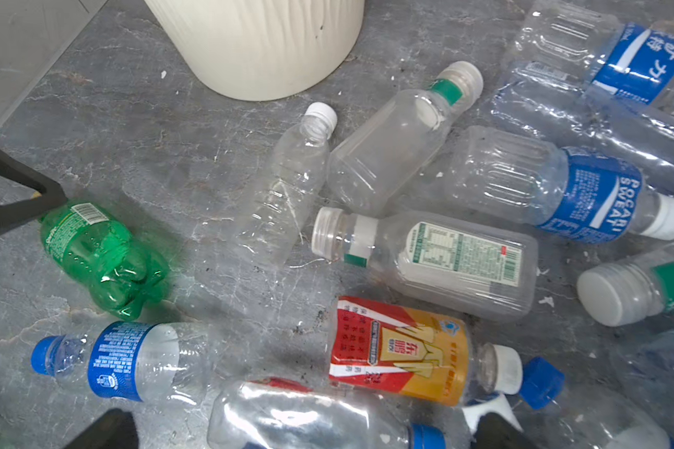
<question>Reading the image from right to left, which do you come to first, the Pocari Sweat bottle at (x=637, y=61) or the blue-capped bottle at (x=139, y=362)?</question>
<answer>The Pocari Sweat bottle</answer>
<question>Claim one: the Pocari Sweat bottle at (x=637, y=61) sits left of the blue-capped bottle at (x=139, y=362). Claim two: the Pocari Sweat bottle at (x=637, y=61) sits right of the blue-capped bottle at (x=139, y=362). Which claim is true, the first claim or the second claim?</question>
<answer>The second claim</answer>
